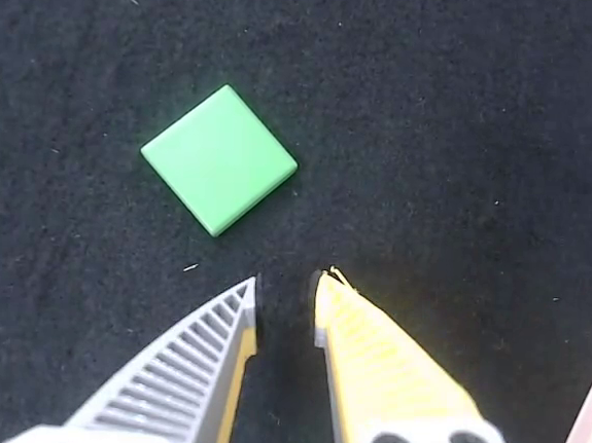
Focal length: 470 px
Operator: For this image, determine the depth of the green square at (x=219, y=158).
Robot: 14.0 centimetres
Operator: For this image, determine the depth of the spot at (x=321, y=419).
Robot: 14.1 centimetres
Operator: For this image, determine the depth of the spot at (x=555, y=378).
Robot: 15.1 centimetres
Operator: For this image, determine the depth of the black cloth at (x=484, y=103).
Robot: 16.0 centimetres
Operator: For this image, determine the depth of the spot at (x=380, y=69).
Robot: 15.7 centimetres
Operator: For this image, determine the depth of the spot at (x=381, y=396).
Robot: 8.7 centimetres
